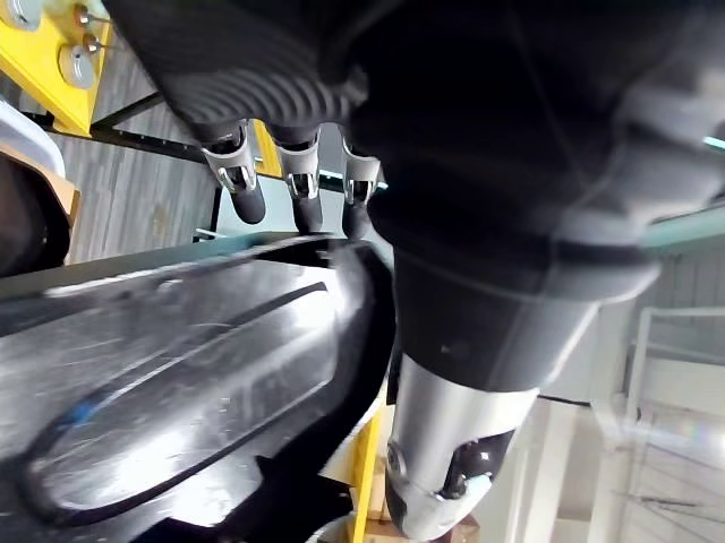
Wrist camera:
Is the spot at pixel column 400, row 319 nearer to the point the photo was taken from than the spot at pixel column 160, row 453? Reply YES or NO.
YES
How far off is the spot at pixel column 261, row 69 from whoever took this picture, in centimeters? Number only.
7.8
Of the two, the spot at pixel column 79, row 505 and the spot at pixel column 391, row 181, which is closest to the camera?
spot at pixel column 391, row 181
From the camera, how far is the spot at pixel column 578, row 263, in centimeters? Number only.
5.6
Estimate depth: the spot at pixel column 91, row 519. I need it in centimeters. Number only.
11.9
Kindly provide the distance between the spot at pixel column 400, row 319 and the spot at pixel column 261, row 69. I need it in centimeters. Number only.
6.6
